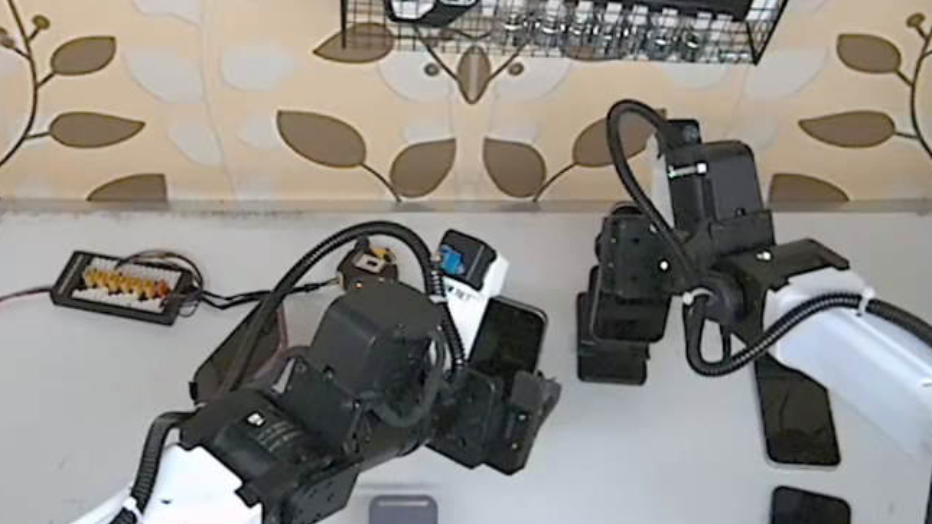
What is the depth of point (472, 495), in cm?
100.5
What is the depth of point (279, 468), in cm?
56.0
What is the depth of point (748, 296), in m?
0.71
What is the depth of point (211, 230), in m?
1.23
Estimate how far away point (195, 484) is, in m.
0.54
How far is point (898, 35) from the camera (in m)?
1.09
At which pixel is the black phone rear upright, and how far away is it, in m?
(602, 282), 0.921 m
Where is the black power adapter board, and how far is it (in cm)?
(152, 285), 113.5 cm
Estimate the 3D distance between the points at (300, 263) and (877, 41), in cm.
71.2
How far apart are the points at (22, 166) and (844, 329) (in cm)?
93.5
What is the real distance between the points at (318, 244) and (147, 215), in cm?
56.7
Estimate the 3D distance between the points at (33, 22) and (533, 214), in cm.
58.5
